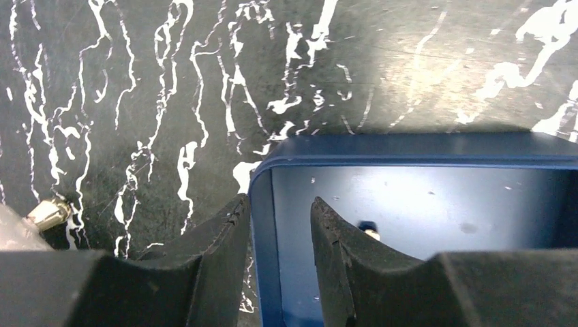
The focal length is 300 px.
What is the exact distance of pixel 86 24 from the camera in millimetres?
212

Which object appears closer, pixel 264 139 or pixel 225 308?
pixel 225 308

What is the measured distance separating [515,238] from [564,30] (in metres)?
0.12

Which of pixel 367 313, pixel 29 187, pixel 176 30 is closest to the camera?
pixel 367 313

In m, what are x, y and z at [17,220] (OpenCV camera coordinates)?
(-0.220, 0.045, 0.240)

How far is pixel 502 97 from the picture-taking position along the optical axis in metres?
0.17

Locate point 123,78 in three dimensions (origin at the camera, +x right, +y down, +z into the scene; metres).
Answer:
(-0.120, -0.066, 0.220)

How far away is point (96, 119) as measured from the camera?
237 millimetres

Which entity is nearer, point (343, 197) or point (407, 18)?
point (407, 18)

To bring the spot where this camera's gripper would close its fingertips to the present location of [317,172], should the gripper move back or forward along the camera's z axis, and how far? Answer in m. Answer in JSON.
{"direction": "forward", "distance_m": 0.057}

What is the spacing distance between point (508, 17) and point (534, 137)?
66 mm

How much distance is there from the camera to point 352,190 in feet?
0.68

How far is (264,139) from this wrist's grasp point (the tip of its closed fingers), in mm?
72

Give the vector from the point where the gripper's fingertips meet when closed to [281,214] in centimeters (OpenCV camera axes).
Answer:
(0.1, 1.9, 7.5)

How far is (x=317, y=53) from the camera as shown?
18.4 cm

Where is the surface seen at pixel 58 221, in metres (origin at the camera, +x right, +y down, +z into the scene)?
(-0.203, 0.049, 0.262)

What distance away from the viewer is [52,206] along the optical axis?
0.852 feet

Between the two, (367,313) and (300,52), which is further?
(300,52)

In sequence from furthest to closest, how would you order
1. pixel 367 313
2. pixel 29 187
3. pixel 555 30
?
pixel 29 187, pixel 555 30, pixel 367 313

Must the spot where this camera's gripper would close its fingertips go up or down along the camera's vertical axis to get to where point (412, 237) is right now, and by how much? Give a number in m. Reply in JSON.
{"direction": "down", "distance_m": 0.033}

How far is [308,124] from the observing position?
0.654 feet

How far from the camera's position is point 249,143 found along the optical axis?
214mm

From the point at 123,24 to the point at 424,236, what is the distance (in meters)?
0.26

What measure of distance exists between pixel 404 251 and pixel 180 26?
0.727 feet

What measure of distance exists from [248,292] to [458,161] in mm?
205

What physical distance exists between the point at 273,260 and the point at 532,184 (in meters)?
0.18

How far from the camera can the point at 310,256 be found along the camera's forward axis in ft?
0.76
